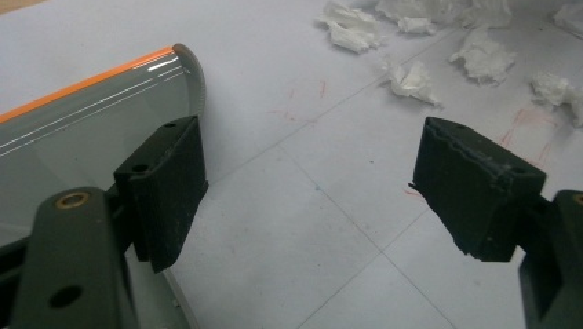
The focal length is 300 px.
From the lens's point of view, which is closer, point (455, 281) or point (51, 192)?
point (455, 281)

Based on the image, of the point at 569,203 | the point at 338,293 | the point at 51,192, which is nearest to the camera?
the point at 569,203

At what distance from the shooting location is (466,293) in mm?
147

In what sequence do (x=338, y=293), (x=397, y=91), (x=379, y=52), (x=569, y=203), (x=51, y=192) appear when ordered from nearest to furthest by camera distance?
(x=569, y=203) → (x=338, y=293) → (x=51, y=192) → (x=397, y=91) → (x=379, y=52)

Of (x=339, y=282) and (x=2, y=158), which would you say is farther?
(x=2, y=158)

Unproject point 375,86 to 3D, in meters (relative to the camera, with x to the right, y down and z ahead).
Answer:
(0.064, -0.060, 0.228)

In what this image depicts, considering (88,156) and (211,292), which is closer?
(211,292)

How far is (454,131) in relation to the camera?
0.093m

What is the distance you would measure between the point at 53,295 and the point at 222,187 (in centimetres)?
13.3

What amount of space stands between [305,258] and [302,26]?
0.208 m

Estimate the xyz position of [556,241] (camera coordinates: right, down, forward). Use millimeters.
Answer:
(54, 16, 61)

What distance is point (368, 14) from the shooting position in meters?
0.279

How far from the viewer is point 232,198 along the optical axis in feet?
0.586

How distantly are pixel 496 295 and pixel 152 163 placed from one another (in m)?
0.167

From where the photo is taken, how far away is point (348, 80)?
23.2cm

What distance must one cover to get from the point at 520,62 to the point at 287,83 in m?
0.188

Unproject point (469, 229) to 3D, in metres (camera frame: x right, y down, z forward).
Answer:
(0.049, 0.018, 0.082)

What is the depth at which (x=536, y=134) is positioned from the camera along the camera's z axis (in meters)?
0.199

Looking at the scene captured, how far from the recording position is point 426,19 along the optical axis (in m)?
0.264

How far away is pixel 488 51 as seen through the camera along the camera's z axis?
0.244 m

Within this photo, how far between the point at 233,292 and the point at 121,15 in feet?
0.931

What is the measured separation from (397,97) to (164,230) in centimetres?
19.4

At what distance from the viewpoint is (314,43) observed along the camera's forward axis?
258mm
